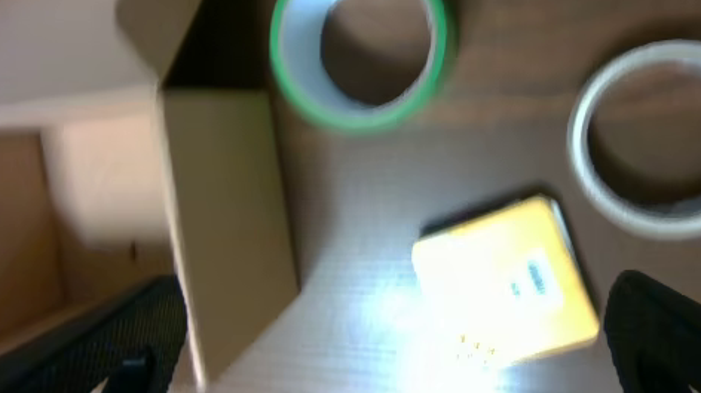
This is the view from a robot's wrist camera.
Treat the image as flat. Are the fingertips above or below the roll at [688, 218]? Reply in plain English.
The fingertips appear below the roll at [688, 218] in the image.
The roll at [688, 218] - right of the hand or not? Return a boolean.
True
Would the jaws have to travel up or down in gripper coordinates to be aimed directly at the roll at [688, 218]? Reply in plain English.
To aim directly at the roll at [688, 218], the end effector must shift, in its own frame, down.
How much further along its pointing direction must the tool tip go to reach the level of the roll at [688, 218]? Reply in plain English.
In the gripper's forward direction, the gap from the tips to the roll at [688, 218] measures 4.8 in.
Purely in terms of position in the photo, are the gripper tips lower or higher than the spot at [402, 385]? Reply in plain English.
In the photo, the gripper tips appear higher than the spot at [402, 385].
